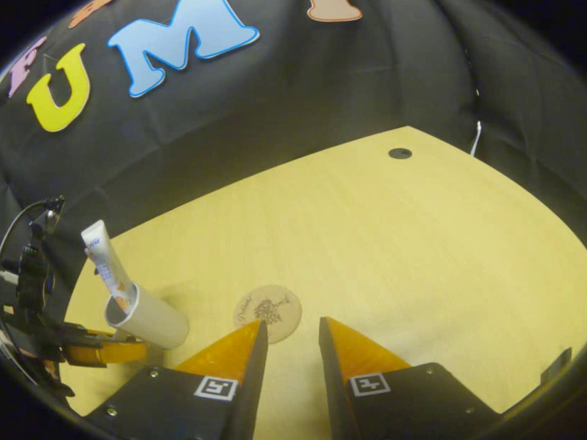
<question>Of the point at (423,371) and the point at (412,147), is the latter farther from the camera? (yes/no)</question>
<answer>yes</answer>
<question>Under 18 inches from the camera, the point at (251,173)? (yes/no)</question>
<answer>no</answer>
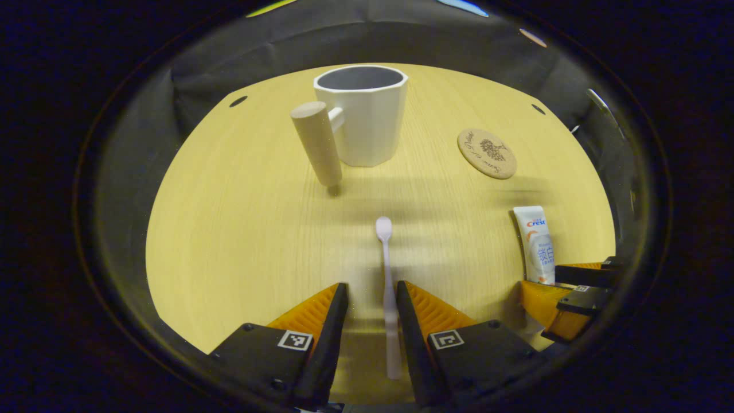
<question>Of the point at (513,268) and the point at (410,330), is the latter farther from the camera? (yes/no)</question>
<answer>no</answer>
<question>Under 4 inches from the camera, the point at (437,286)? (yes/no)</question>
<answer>no</answer>
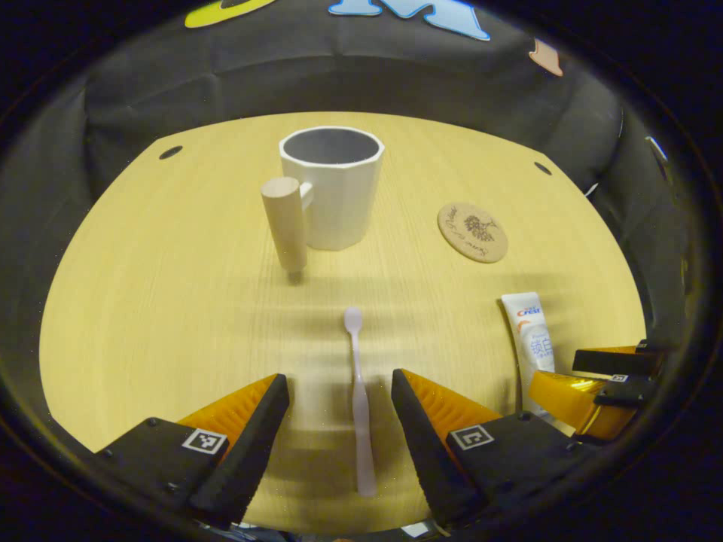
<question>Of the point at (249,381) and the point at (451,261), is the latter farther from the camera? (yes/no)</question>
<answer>yes</answer>
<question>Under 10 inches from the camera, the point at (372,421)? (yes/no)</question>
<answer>yes</answer>
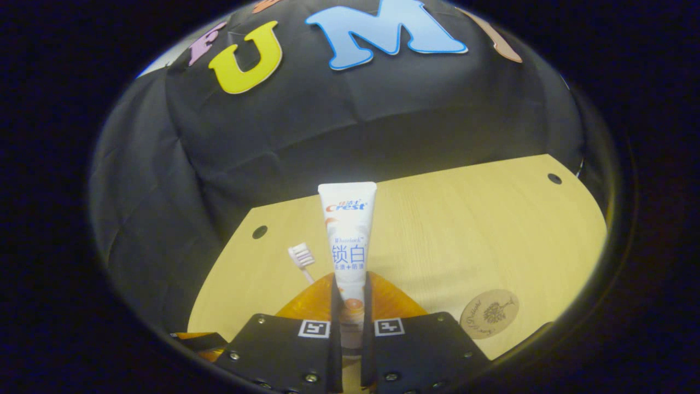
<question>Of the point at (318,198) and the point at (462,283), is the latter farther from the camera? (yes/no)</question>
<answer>no</answer>
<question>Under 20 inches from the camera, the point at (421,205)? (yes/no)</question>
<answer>yes</answer>
